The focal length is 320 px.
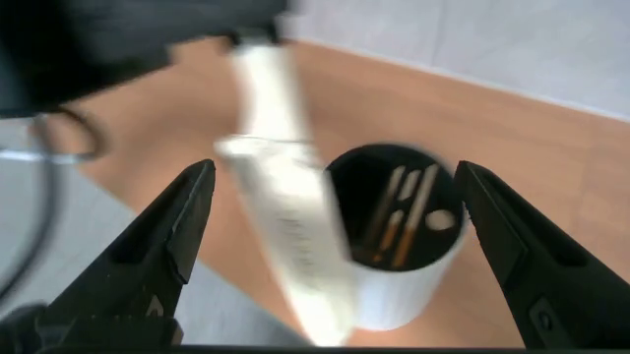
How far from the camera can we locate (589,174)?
528 millimetres

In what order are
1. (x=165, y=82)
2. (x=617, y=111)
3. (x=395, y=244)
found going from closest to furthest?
(x=395, y=244), (x=617, y=111), (x=165, y=82)

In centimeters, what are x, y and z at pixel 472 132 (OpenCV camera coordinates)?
(31.0, -8.6, 62.2)

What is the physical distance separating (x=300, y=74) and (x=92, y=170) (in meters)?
0.542

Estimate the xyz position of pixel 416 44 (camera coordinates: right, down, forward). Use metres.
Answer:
(0.216, -0.276, 0.669)

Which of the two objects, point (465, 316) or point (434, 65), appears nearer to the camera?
point (465, 316)

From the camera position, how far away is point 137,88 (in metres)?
0.916

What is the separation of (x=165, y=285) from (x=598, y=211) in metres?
0.621

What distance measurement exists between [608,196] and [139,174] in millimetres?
862

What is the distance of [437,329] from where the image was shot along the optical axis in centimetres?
41.7

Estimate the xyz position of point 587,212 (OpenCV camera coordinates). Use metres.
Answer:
(0.421, 0.057, 0.488)

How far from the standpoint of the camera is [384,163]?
0.340 m

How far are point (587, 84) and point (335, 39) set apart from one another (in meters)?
0.512

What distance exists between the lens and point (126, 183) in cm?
67.5

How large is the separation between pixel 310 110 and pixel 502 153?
39.9 cm

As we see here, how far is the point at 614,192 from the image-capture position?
0.503 metres

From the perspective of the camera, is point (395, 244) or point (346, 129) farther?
point (346, 129)

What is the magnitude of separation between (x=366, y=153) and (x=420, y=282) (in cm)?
13.7

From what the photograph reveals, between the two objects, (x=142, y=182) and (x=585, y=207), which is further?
(x=142, y=182)

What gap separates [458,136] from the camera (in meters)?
0.621

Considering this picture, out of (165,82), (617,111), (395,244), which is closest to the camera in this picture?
(395,244)

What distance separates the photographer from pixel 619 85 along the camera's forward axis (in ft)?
1.684

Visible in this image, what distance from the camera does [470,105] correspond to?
667mm
